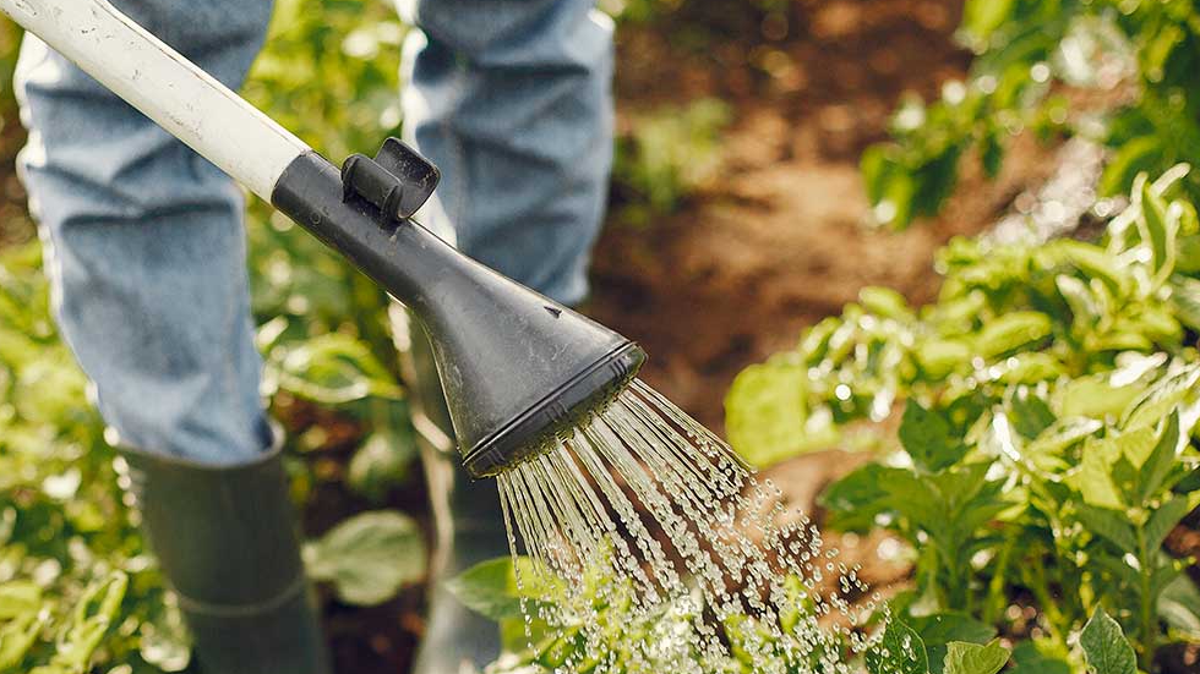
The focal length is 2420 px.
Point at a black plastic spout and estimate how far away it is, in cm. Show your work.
Position in the image: (462, 310)
Opposite edges: (303, 154), (579, 422)
Span in the image = √((579 − 303)² + (422 − 154)²) = 385 px
Physical span ≈ 19.7 cm
Distance = focal length × physical span / span in the image = 2420 × 19.7 / 385 = 123.8 cm
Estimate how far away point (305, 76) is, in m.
1.970
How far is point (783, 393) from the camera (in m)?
1.656
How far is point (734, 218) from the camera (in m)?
2.326
